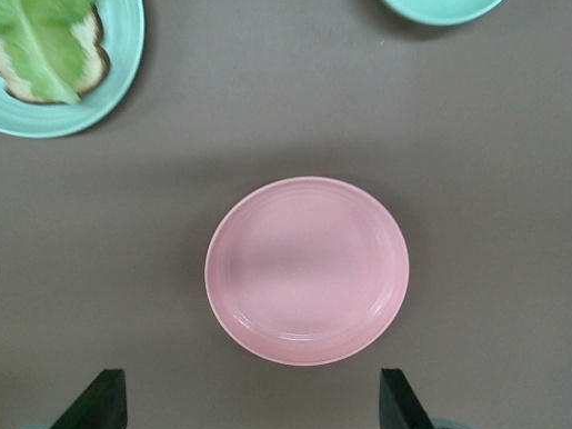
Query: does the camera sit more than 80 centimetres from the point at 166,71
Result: no
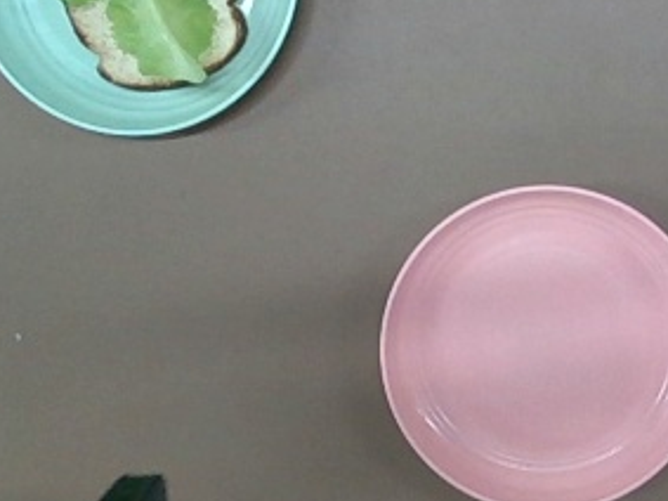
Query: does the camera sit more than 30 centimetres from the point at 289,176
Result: yes
